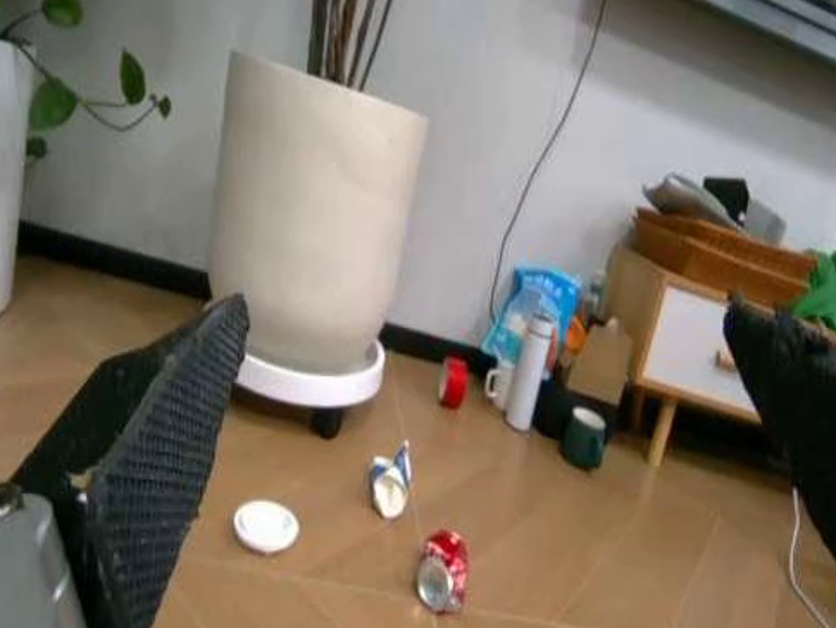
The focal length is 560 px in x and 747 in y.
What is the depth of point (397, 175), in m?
1.044
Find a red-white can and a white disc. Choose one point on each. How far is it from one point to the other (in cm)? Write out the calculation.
Red-white can: pixel (443, 558), depth ≈ 84.2 cm
White disc: pixel (268, 528), depth ≈ 81.6 cm
Gap across the image ≈ 26.3 cm
Depth gap = 84.2 - 81.6 = 2.6 cm
Distance = √(gap across the image² + depth gap²) = √(26.3² + 2.6²) = 26.4 cm
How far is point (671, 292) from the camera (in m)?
1.353
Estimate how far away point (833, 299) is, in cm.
148.9
